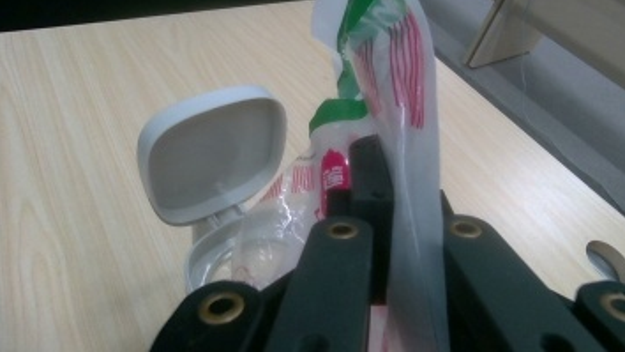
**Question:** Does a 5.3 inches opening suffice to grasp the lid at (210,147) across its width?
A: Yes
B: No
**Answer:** A

